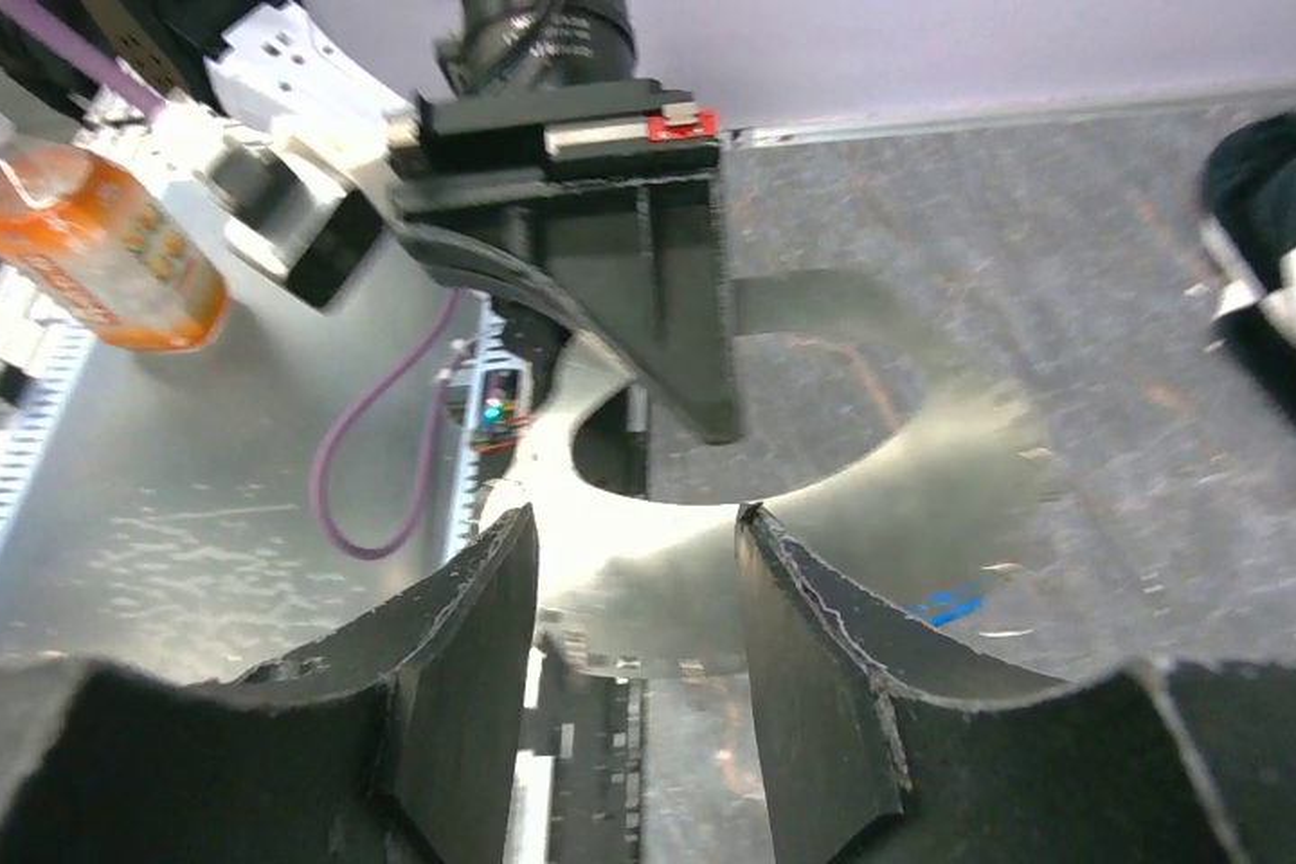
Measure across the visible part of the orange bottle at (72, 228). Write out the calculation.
True size ≈ 9.8 cm
Edges: (32, 279), (122, 168)
Apparent size = √((122 - 32)² + (279 - 168)²) = 143 px
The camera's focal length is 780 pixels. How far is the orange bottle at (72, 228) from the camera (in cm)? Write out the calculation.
Distance from the camera = focal length · true size / apparent size = 780 · 9.8 / 143 = 53.5 cm
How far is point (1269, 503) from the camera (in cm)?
45.3
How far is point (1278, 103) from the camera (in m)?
0.622
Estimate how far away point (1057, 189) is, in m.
0.591
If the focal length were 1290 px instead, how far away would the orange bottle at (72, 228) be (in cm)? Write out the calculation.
Distance from the camera = focal length · true size / apparent size = 1290 · 9.8 / 143 = 88.4 cm
